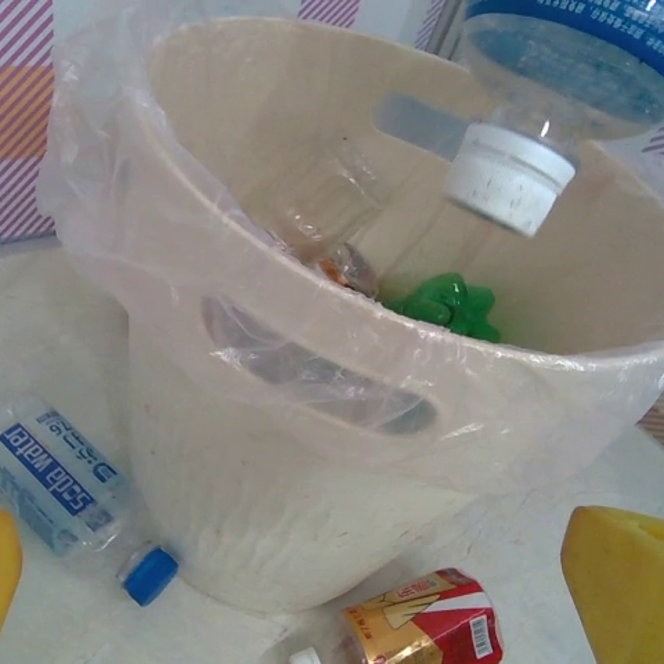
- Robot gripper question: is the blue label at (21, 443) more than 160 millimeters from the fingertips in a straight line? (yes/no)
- yes
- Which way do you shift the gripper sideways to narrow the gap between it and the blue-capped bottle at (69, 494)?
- left
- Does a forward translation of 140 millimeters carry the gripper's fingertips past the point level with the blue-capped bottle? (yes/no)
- no
